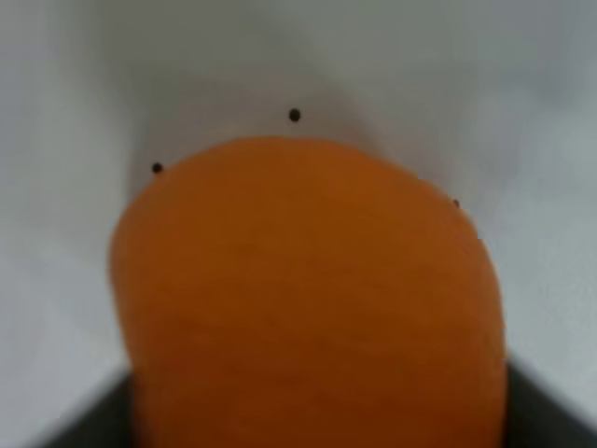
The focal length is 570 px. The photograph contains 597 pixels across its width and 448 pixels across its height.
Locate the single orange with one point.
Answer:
[308, 299]

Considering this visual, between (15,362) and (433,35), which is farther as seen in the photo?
(15,362)

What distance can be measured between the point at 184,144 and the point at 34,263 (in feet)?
0.158

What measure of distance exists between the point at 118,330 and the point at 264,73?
74mm

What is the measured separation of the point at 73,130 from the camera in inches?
4.81

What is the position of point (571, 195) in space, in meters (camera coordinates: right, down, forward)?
(0.061, -0.007, 0.129)

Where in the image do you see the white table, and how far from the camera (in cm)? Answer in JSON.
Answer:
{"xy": [76, 93], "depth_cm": 11.9}

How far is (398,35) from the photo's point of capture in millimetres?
114

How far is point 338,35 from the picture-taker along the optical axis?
0.375 feet

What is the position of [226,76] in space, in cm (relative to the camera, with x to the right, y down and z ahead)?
(-1.5, -3.1, 11.7)

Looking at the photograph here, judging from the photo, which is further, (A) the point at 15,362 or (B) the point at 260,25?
(A) the point at 15,362

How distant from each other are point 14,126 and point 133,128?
25 millimetres

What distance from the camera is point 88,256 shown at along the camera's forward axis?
0.135 m

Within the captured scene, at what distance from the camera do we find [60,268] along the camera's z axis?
0.136 m

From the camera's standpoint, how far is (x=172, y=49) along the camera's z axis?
0.115 m

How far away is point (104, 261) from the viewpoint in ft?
0.442

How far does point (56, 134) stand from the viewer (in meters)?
0.123
